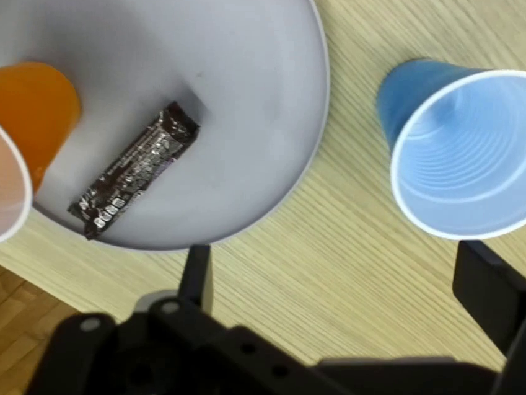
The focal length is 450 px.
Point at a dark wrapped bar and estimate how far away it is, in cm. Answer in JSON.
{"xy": [136, 172], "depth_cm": 32.9}
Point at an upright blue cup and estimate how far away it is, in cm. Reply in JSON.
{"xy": [486, 152], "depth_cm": 28.4}
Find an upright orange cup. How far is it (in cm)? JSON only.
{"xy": [35, 109], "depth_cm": 26.2}
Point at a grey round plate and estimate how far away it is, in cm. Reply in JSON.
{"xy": [245, 128], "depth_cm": 33.9}
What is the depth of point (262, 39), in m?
0.308
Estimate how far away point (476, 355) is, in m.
0.460
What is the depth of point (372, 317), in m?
0.436
